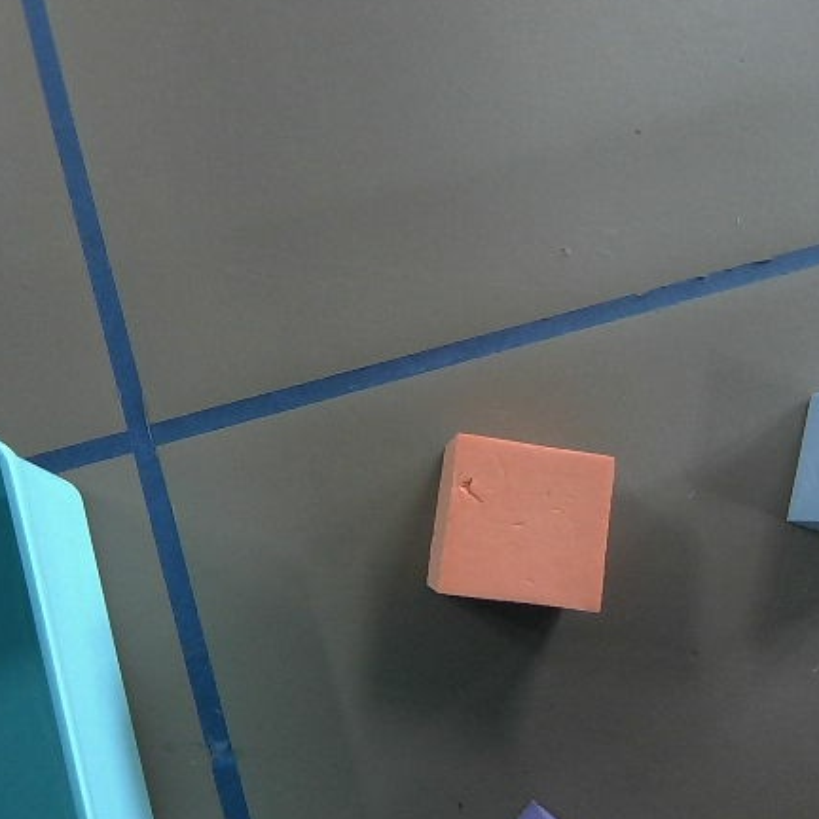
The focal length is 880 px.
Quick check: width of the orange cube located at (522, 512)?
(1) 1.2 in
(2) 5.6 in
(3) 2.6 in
(3)
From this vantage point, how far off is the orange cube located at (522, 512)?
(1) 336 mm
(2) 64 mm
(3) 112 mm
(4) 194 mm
(1)
